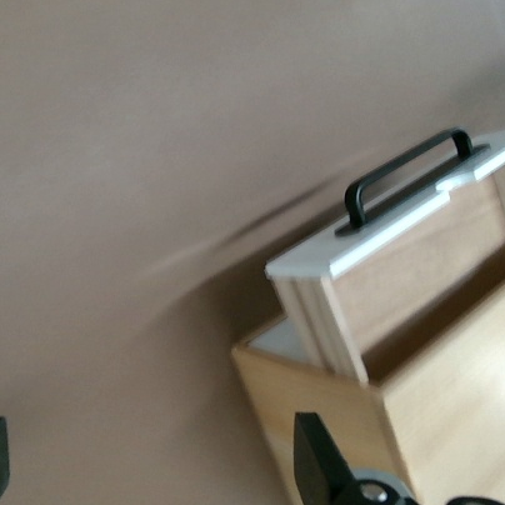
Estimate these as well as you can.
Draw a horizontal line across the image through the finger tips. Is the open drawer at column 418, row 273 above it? yes
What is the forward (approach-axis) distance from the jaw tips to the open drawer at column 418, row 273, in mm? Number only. 295
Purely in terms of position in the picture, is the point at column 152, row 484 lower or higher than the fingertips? lower
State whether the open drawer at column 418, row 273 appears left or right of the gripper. right
